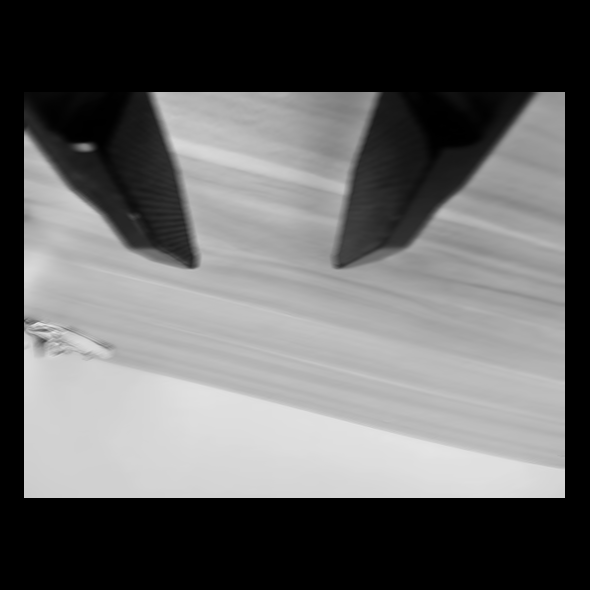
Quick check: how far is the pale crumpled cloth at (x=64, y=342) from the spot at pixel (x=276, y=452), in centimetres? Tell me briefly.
Around 47.7 cm, point to point.
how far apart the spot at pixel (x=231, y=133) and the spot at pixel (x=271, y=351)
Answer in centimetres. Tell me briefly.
That's roughly 29.3 cm.
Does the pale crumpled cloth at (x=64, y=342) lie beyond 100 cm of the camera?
No.
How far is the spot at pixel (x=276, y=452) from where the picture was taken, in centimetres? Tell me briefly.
It's roughly 51.9 cm from the lens.
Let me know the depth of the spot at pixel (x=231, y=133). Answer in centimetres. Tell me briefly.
That's 13.4 cm.
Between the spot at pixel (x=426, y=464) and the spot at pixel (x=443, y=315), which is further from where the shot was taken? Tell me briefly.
Farther: the spot at pixel (x=426, y=464)
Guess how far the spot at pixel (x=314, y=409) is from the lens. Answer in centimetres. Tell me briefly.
About 56.1 cm from the camera.
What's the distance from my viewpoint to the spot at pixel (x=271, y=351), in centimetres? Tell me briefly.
Around 36.7 cm.
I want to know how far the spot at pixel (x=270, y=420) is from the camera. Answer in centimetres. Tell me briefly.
It's 55.5 cm away.
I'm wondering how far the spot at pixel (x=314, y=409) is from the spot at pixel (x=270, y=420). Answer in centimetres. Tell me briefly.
That's roughly 9.8 cm.
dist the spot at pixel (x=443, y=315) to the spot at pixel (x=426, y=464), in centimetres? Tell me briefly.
Approximately 49.4 cm.
